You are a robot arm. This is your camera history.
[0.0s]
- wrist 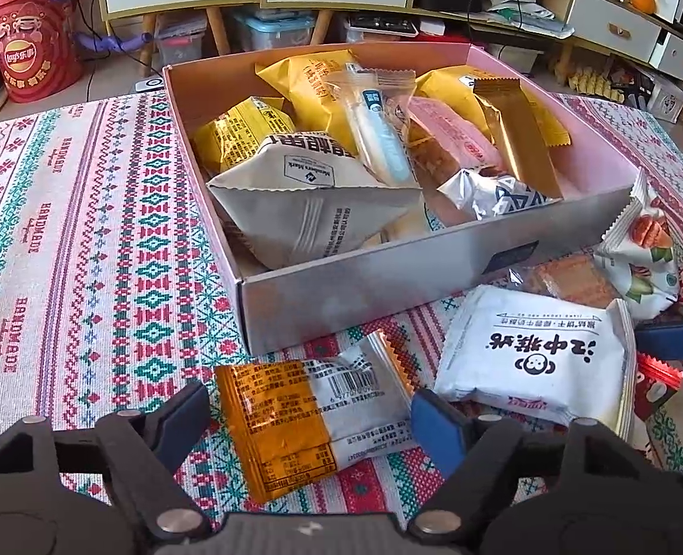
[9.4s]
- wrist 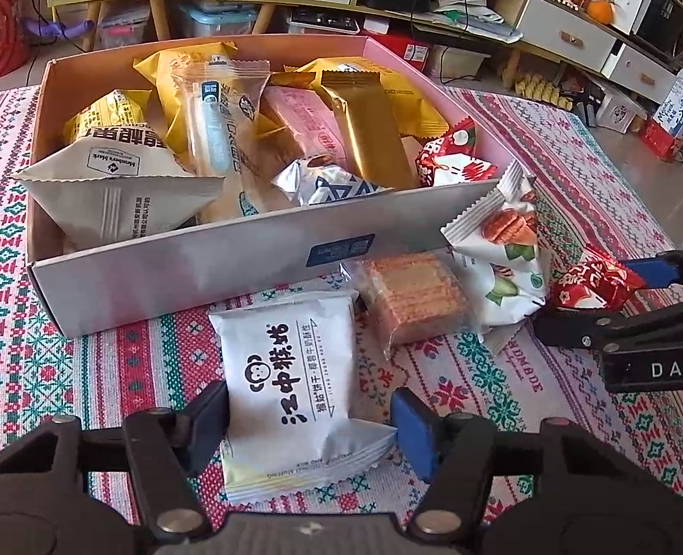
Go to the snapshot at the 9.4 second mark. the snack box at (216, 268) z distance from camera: 167 mm
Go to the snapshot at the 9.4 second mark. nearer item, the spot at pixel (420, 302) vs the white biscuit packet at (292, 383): The white biscuit packet at (292, 383)
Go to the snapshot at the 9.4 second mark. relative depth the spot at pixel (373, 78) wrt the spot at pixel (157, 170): 84 mm
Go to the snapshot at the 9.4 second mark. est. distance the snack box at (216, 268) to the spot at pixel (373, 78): 150 mm
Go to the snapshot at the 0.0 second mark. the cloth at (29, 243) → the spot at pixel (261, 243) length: 140 mm
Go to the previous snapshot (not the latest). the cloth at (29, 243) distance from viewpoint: 190 mm
